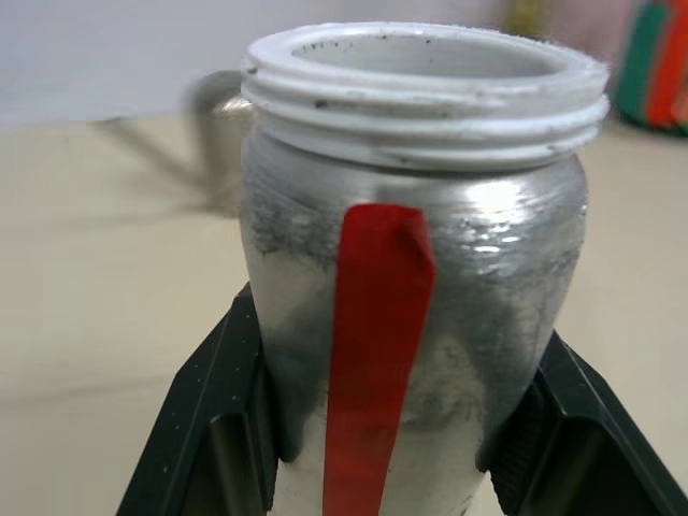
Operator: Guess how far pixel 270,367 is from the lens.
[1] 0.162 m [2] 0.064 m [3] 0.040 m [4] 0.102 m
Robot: [2] 0.064 m
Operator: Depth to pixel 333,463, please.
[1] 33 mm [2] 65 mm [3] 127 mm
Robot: [2] 65 mm
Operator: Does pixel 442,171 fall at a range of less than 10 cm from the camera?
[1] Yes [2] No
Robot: [1] Yes
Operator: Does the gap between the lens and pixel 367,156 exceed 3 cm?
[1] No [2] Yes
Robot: [2] Yes
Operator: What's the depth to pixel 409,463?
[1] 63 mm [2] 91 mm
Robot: [1] 63 mm
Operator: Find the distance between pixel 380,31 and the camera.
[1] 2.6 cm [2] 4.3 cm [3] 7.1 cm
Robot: [3] 7.1 cm
